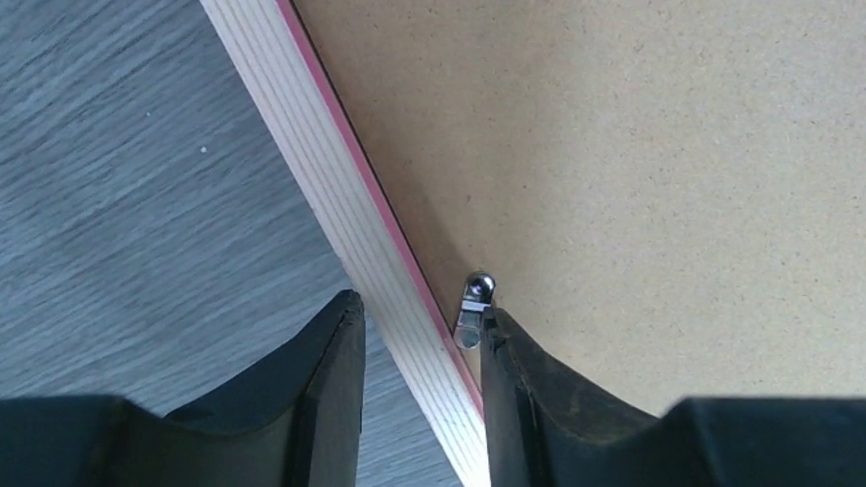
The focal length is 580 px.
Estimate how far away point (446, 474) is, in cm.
19.3
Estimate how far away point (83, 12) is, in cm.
13.1
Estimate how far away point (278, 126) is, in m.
0.13
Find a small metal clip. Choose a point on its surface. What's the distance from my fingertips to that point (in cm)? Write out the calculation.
Where the fingertips would meet: at (426, 315), depth ≈ 14.9 cm
Small metal clip: at (479, 282), depth ≈ 15.5 cm
Ahead = object depth - fingertip depth = 15.5 - 14.9 = 0.6 cm
Right of the fingertips ≈ 1.4 cm
Down from the fingertips ≈ -0.8 cm
Distance = √(ahead² + right² + down²) = √(0.6² + 1.4² + (-0.8)²) = 1.7 cm
